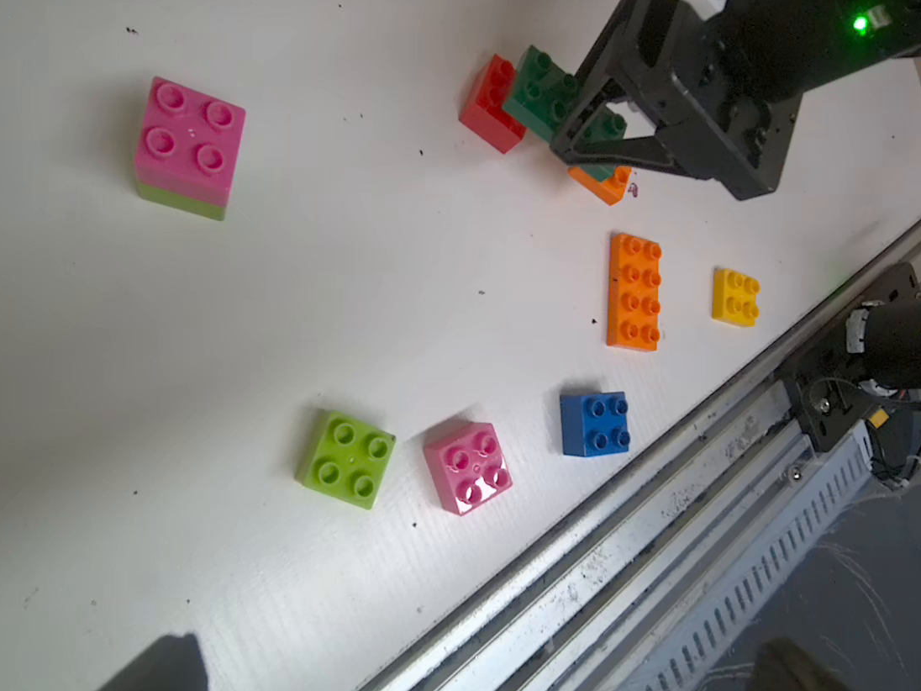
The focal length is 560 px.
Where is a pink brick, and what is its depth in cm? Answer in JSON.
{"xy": [471, 472], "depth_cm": 26.8}
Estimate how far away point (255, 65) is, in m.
0.25
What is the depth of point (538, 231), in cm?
31.5
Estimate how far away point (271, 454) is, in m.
0.24
